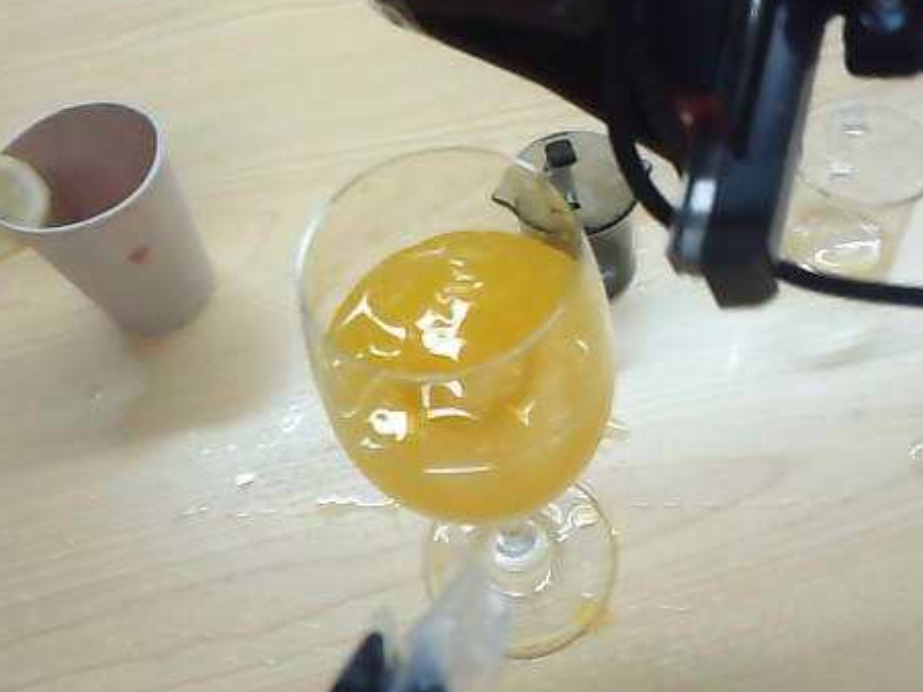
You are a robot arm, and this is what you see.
What is the distance between the camera and the orange juice @ (463,359), in millimeters? A rough figure will do. Digits only.

222

Can you estimate how wide the orange juice @ (463,359) actually is, in millimeters? A rough figure will do. Digits only.

71

